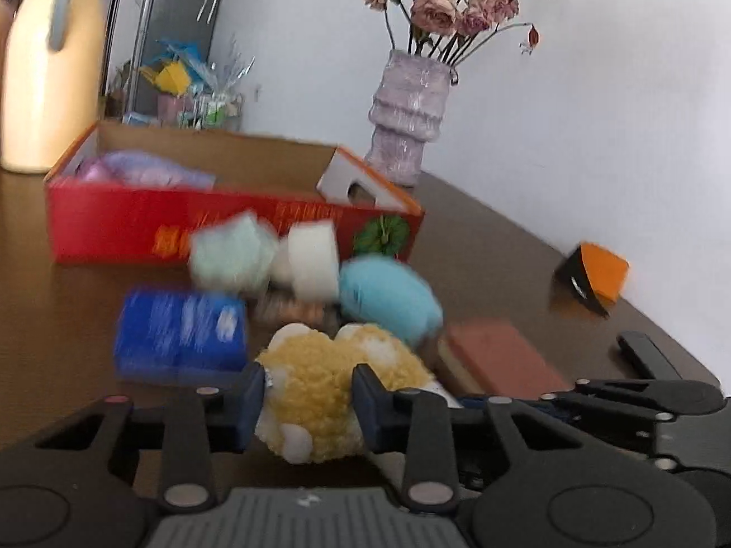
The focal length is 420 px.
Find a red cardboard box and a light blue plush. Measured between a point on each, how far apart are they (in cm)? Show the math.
Red cardboard box: at (289, 182), depth ~ 56.7 cm
Light blue plush: at (379, 291), depth ~ 30.8 cm
Gap across the image ~ 15.7 cm
Depth gap = 56.7 - 30.8 = 25.9 cm
Distance = sqrt(gap across the image**2 + depth gap**2) = sqrt(15.7**2 + 25.9**2) = 30.3 cm
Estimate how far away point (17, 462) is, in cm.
5.6
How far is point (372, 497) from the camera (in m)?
0.058
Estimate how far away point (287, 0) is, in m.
1.655
